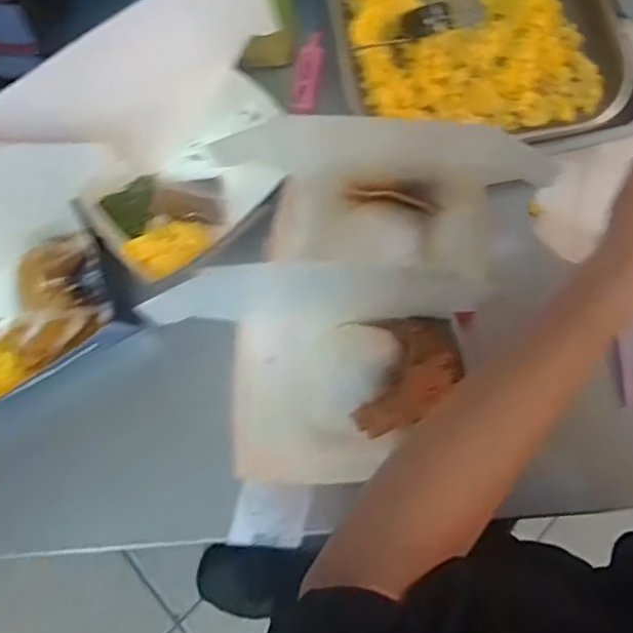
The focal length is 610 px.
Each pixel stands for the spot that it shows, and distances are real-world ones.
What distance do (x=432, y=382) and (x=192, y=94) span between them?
339 mm

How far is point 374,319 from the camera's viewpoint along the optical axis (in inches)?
21.22

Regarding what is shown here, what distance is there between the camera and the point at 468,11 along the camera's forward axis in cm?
60.2

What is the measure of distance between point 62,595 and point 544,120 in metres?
1.261

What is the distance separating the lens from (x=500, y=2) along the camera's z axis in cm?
57.0

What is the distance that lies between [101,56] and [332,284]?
254mm

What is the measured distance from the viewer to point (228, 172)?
58.2cm

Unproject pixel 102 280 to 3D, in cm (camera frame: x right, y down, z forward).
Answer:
(-16.9, -4.0, 55.3)

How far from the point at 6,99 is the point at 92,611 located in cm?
117.4

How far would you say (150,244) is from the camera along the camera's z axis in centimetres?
57.8

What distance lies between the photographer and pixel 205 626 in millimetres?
1369

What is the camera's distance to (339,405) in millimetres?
539

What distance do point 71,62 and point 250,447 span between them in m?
0.319

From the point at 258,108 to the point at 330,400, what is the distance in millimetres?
296

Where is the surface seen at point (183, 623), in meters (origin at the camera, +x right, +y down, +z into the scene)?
(-0.221, 0.541, 1.376)

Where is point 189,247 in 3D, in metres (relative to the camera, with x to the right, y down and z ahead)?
(-0.108, -0.071, 0.582)

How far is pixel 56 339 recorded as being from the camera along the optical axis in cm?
57.9

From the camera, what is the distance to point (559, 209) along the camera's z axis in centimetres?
55.8
